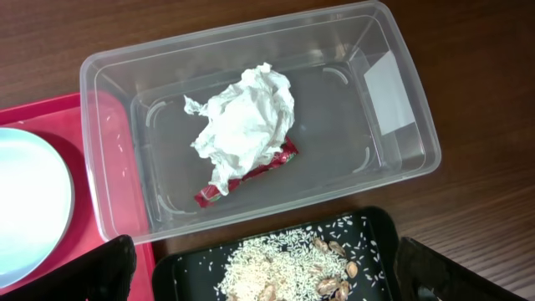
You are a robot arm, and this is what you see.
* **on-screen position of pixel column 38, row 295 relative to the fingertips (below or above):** below
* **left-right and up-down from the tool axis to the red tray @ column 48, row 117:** 281 mm left and 35 mm down
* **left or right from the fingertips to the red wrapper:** left
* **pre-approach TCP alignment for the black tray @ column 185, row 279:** 94 mm left and 197 mm down
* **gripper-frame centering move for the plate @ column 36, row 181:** 280 mm left and 99 mm down
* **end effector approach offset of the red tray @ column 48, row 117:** 259 mm
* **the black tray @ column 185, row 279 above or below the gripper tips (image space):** below
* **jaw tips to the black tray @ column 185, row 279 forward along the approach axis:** 151 mm
